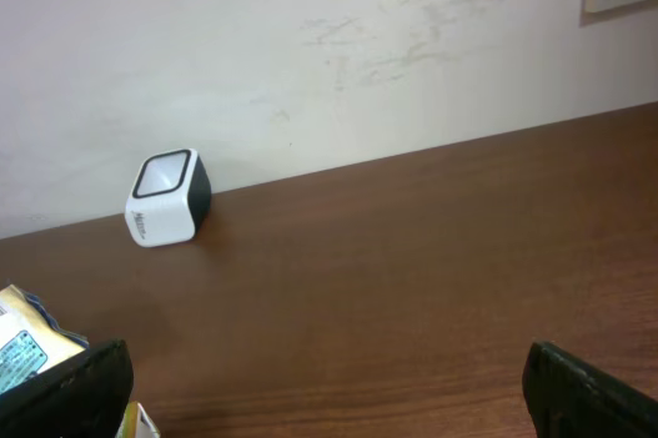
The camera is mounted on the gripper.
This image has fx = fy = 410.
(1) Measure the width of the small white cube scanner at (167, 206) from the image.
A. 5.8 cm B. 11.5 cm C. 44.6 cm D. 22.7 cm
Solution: B
